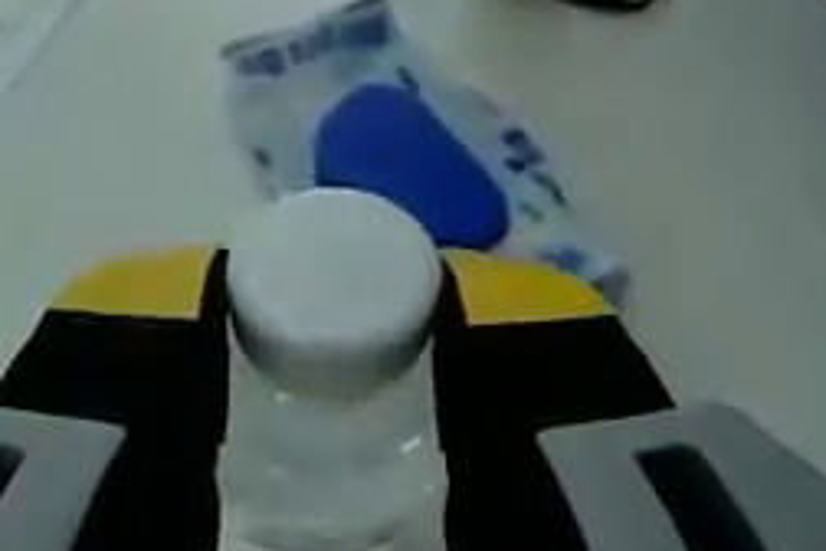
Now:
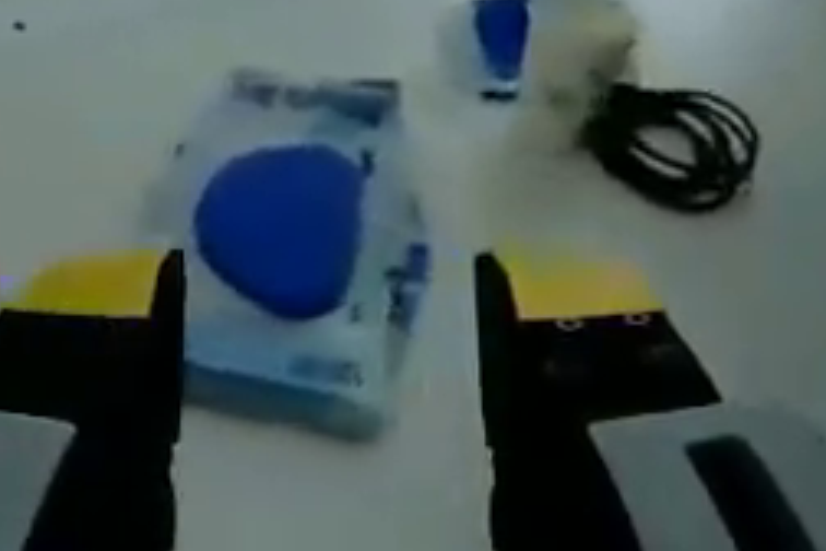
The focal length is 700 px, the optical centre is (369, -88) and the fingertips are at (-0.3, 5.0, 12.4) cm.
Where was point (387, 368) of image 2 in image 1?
[589, 239]
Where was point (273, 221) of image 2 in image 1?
[400, 172]
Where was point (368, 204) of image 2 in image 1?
[444, 116]
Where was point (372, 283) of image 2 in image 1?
[513, 181]
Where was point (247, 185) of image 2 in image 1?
[348, 153]
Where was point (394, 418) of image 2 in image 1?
[624, 268]
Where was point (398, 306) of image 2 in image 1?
[550, 189]
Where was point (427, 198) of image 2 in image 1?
[474, 86]
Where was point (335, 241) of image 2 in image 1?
[461, 162]
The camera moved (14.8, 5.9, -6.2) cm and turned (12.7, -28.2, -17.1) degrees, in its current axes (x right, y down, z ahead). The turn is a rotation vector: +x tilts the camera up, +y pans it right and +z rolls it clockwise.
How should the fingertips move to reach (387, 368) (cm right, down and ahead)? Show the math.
Match in image 1: (589, 239)
Lens distortion: large, but it mostly cancels out here
With the camera's turn undone = (589, 239) rotated by (-12.7, 28.2, 17.1) degrees = (957, 772)
Shift in x = 957 - 387 = 570 px
Pixels from centre = 957 - 369 = 588 px
Depth = (focal length × move right - pixels from centre × move ahead) / shift = (700 × 14.8 - 588 × (-6.2)) / 570 = (10360 - (-3645.6)) / 570 = 14005.6 / 570 = 24.6 cm
Right of the camera ≈ 0.8 cm
Down from the camera ≈ 18.9 cm
From the fingertips = (right, down, depth) - fingertips = (0.8, 18.9, 24.6) - (-0.3, 5.0, 12.4) = (1.1, 13.9, 12.2) cm
Between the fingers? no
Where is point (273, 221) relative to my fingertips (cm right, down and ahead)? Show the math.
Match in image 1: (400, 172)
Lens distortion: large, but it mostly cancels out here
With the camera's turn undone = (400, 172) rotated by (-12.7, 28.2, 17.1) degrees = (674, 478)
Shift in x = 674 - 273 = 401 px
Pixels from centre = 674 - 369 = 305 px
Depth = (focal length × move right - pixels from centre × move ahead) / shift = (700 × 14.8 - 305 × (-6.2)) / 401 = (10360 - (-1891)) / 401 = 12251 / 401 = 30.6 cm
Right of the camera ≈ -4.6 cm
Down from the camera ≈ 14.6 cm
From the fingertips = (right, down, depth) - fingertips = (-4.6, 14.6, 30.6) - (-0.3, 5.0, 12.4) = (-4.3, 9.6, 18.2) cm
Between the fingers? no
